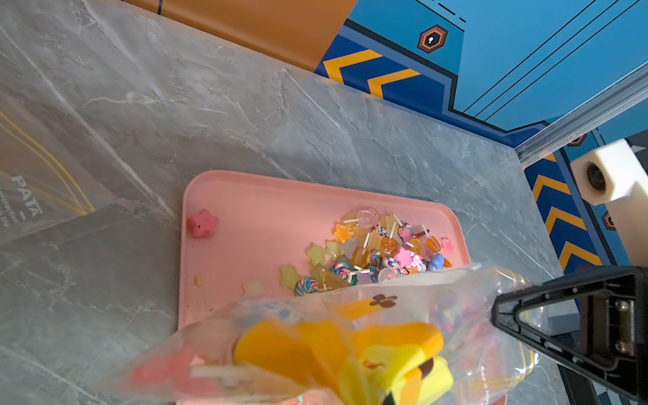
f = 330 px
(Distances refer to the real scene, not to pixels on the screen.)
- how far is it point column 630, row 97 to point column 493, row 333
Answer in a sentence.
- The actual distance between point column 630, row 97 and point column 493, row 333 is close to 0.708 m.
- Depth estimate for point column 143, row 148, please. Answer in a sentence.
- The distance from the camera to point column 143, row 148 is 0.327 m.
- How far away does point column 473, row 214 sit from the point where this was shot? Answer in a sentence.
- Point column 473, row 214 is at a depth of 0.543 m.
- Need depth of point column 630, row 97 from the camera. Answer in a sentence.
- Along the camera's viewing axis, point column 630, row 97 is 0.592 m out.
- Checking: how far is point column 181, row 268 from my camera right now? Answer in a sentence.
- The camera is separated from point column 181, row 268 by 0.285 m.
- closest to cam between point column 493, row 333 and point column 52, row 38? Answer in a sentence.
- Of the two, point column 493, row 333 and point column 52, row 38, the one nearest the camera is point column 493, row 333.
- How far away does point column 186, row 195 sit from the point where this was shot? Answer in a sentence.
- The image puts point column 186, row 195 at a depth of 0.311 m.
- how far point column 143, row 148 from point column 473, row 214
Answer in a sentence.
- From point column 143, row 148 to point column 473, row 214 it is 0.474 m.
